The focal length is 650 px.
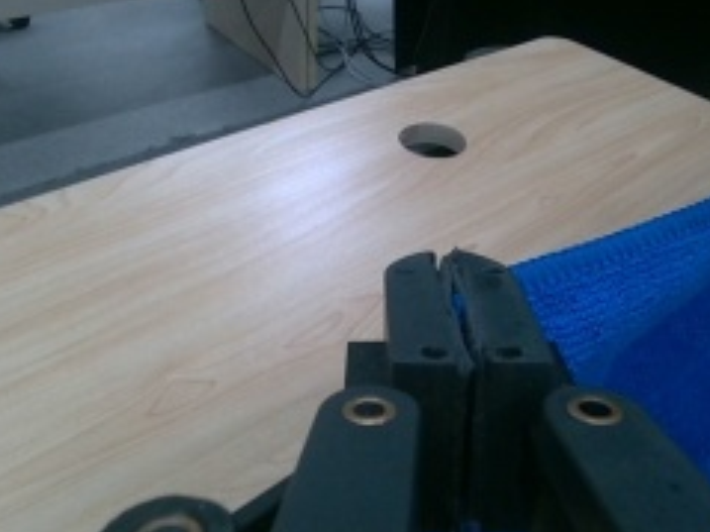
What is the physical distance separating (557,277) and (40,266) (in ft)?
1.00

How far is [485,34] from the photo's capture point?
1.61 m

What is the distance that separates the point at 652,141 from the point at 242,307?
344 millimetres

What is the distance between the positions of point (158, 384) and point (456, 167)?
249mm

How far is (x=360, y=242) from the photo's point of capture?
0.38m

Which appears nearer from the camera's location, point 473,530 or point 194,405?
point 473,530

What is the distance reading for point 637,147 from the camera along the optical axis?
47.7cm

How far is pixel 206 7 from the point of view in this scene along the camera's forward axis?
6.659 ft

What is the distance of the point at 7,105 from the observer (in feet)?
5.32

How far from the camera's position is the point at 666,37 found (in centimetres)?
127.6

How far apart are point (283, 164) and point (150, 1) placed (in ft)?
6.59

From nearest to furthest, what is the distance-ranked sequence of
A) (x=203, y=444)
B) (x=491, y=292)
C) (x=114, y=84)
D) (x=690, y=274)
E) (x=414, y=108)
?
(x=491, y=292) → (x=690, y=274) → (x=203, y=444) → (x=414, y=108) → (x=114, y=84)

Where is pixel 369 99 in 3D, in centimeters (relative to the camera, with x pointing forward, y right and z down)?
(51.1, 1.2, -13.2)

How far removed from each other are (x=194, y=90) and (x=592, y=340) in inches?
67.69

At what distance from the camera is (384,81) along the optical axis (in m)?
1.81

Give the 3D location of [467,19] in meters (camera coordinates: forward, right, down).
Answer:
(1.540, 0.272, -0.592)

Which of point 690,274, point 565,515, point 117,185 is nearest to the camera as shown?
point 565,515

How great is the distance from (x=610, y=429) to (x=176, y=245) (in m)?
0.33

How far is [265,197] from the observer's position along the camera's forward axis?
1.335ft

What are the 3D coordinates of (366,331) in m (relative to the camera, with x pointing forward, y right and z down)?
(0.325, 0.006, 0.033)

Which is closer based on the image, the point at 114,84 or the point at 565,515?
the point at 565,515

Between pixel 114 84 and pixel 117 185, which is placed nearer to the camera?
pixel 117 185

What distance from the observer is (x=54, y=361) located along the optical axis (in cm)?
30.2
